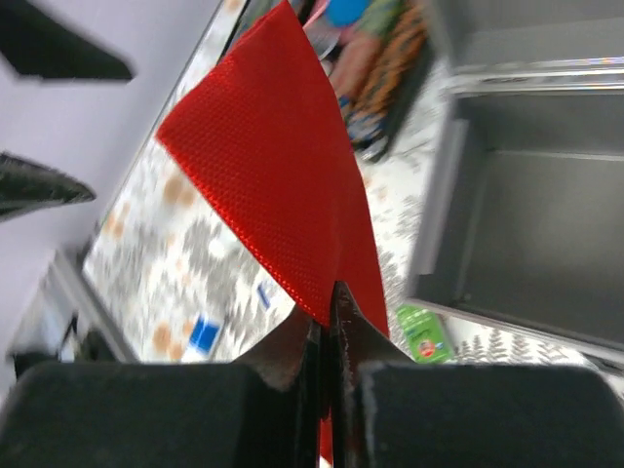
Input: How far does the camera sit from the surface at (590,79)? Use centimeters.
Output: 24.4 cm from the camera.
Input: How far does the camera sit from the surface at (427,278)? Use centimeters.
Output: 29.7 cm from the camera.
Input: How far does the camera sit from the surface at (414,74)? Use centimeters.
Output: 41.8 cm from the camera.
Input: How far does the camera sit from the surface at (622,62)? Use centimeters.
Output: 23.4 cm from the camera.
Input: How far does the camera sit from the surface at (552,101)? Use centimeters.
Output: 27.4 cm from the camera.
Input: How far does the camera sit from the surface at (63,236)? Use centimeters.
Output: 81.0 cm from the camera.
